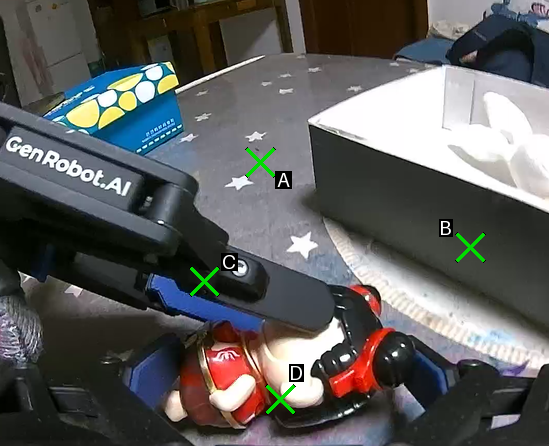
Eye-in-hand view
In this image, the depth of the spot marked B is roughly 17.8 centimeters.
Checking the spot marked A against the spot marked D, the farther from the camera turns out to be the spot marked A.
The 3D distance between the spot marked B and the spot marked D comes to 12.1 centimeters.
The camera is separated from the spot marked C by 11.4 centimeters.
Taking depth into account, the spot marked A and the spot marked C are 25.2 centimeters apart.
